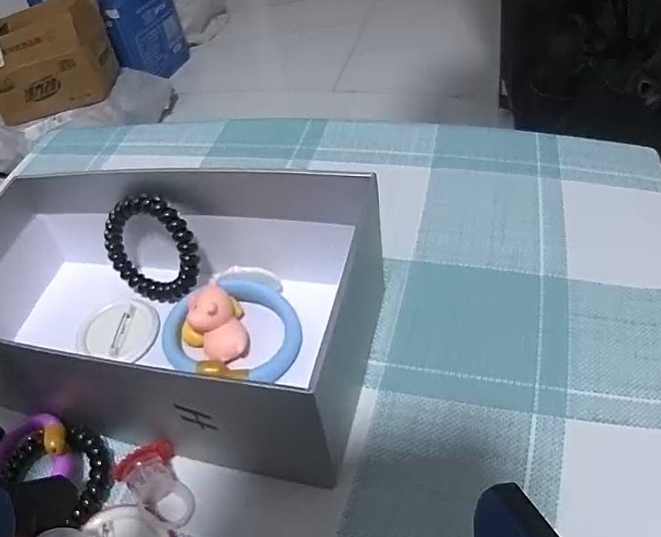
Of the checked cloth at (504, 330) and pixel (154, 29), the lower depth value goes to the checked cloth at (504, 330).
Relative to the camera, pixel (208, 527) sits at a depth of 176 mm.
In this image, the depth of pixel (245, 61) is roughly 1408 mm.
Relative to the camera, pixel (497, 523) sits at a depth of 95 mm.
